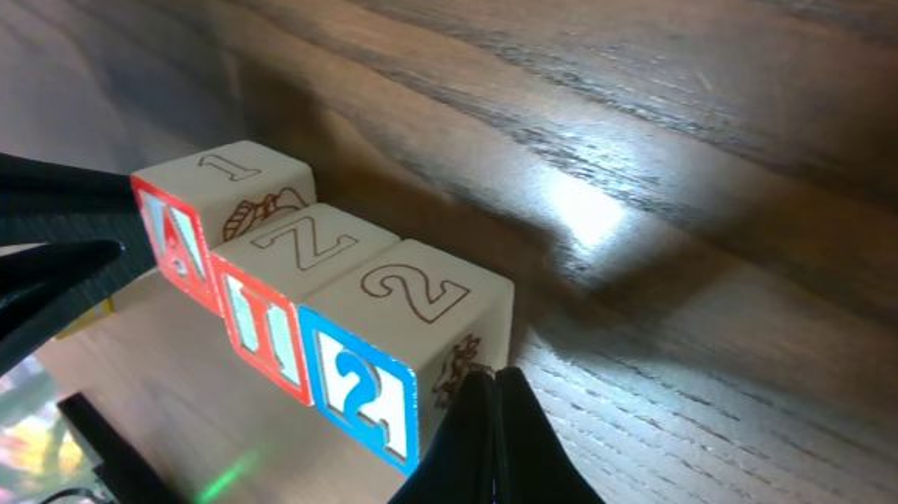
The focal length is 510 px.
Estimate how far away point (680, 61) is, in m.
0.06
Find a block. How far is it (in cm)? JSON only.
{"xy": [407, 323], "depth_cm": 8.7}
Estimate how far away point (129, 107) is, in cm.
16.2
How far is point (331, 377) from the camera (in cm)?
9.4
